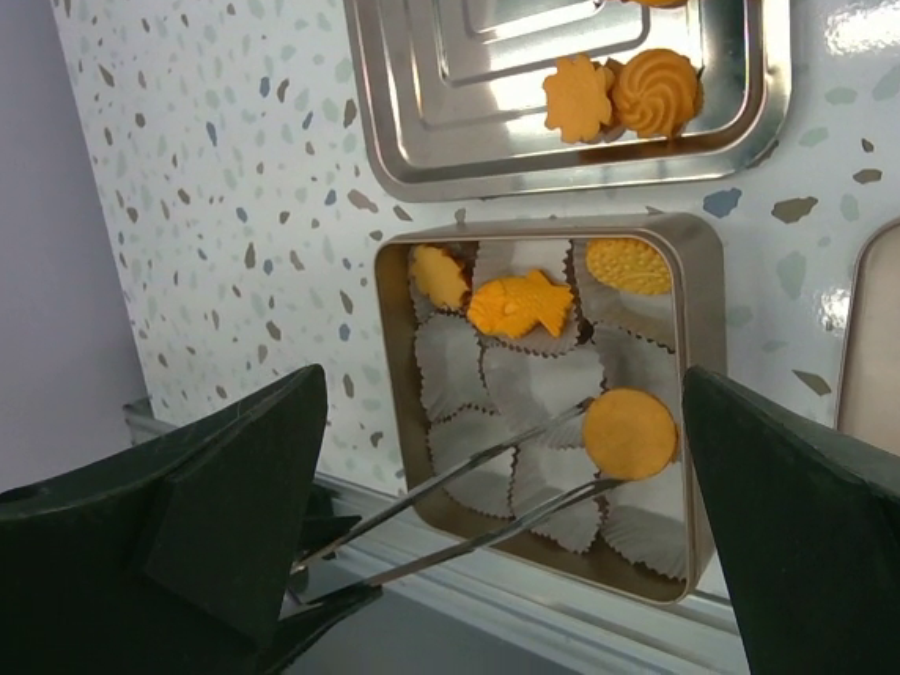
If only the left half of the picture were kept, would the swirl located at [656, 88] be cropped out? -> yes
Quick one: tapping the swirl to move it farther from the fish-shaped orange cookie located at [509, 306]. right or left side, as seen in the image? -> left
